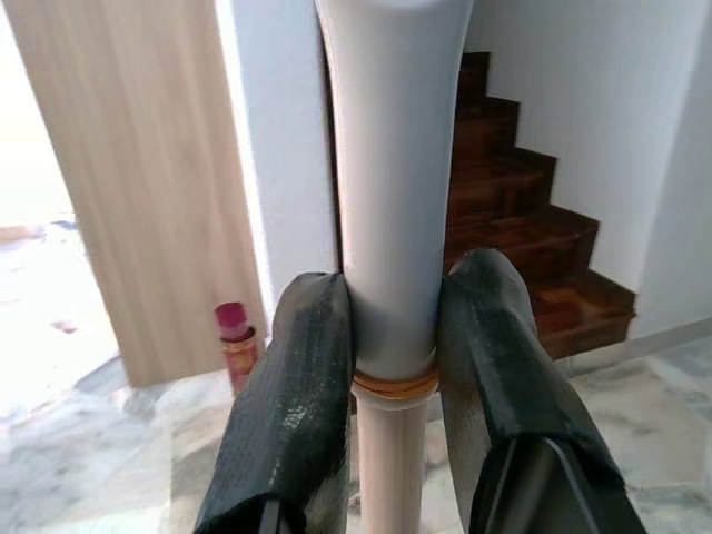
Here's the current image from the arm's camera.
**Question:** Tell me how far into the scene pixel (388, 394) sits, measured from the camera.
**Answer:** 9.7 cm

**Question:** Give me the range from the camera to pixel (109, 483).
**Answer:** 110.6 cm

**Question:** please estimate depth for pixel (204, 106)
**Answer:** 117.2 cm

